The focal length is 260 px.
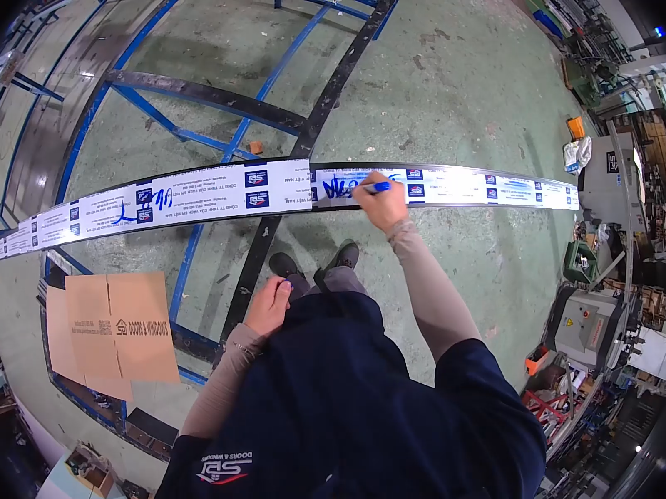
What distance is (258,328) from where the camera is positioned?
40.4 centimetres

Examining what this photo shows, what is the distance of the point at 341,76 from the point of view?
1.814ft

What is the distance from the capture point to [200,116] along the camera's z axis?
1.254 meters

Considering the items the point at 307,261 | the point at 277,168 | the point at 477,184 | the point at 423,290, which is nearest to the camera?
the point at 423,290

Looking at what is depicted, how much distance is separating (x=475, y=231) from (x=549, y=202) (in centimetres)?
99.7

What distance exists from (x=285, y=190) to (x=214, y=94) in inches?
14.05

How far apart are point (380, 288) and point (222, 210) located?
1.197 m

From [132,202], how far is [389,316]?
141.8 centimetres

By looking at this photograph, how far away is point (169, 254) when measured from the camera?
1284mm

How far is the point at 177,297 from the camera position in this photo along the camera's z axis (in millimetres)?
1121

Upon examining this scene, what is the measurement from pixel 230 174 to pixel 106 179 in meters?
1.547

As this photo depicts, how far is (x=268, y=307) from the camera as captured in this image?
0.416 meters

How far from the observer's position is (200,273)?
131.7 centimetres

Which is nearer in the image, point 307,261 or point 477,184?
point 477,184

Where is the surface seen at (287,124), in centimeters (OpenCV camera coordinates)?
(-10.7, -29.4, 54.5)

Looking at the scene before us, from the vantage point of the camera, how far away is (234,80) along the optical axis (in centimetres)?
128.1

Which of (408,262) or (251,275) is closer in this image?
(408,262)

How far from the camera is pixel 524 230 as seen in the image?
178.3 centimetres

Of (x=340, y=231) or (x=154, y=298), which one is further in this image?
(x=340, y=231)

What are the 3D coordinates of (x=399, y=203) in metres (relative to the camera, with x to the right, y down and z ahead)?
(0.122, -0.085, 0.452)

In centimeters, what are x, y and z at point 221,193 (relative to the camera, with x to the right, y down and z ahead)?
(-20.9, -10.5, 43.9)

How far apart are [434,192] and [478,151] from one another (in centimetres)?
143.5

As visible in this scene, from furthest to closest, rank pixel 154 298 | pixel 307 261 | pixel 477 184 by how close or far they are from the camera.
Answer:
pixel 307 261 > pixel 477 184 > pixel 154 298
